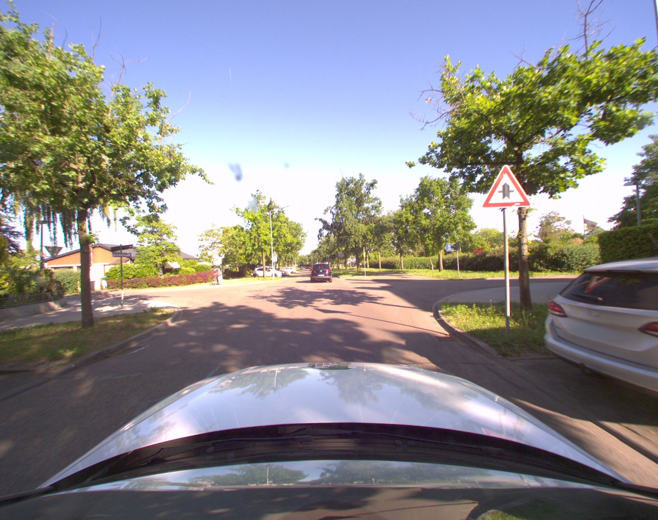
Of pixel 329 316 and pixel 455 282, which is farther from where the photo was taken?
pixel 455 282

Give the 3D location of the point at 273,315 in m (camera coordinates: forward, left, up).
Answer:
(7.94, 1.65, -1.65)

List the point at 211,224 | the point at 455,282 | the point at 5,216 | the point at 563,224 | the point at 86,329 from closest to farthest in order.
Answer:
the point at 86,329 < the point at 5,216 < the point at 455,282 < the point at 563,224 < the point at 211,224

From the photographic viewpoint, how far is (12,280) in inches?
520

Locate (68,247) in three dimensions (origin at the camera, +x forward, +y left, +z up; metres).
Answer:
(11.20, 11.12, 0.51)

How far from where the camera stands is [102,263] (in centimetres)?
2918

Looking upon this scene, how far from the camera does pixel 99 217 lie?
1302 centimetres

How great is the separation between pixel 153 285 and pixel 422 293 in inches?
971

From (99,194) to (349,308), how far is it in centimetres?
786

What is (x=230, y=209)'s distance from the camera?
3221 cm

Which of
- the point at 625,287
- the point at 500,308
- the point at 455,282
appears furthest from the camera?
the point at 455,282

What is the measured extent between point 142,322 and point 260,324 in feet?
12.5

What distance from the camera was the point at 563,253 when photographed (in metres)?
21.2

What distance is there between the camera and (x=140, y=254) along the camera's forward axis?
88.5ft

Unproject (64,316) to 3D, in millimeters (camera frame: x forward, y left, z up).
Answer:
(9589, 9659, -2032)

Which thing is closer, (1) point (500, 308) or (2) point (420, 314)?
(1) point (500, 308)

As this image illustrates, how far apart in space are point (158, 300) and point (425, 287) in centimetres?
1445

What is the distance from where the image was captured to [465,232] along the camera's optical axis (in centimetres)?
2518

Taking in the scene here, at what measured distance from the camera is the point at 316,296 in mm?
11775

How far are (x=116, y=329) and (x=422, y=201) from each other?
2538cm

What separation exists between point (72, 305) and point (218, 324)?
10.6 m

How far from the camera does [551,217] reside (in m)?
21.2
